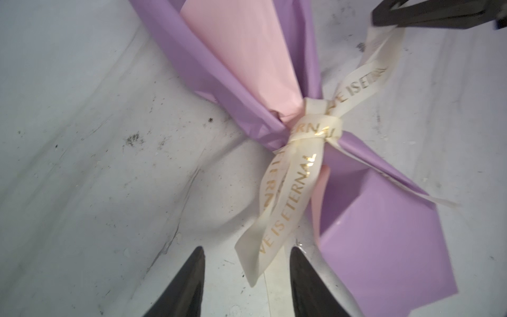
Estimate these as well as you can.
- the knot at 315,129 relative to gripper: Right by 0.055 m, up by 0.041 m, forward by 0.075 m.
- the ribbon at 290,197 offset left or right of the fingertips: Right by 0.032 m.
- fingers to the ribbon at 290,197 forward along the tool axis: 0.045 m.
- wrist-cam vertical offset from the tool axis to the ribbon at 290,197: Up by 0.002 m.
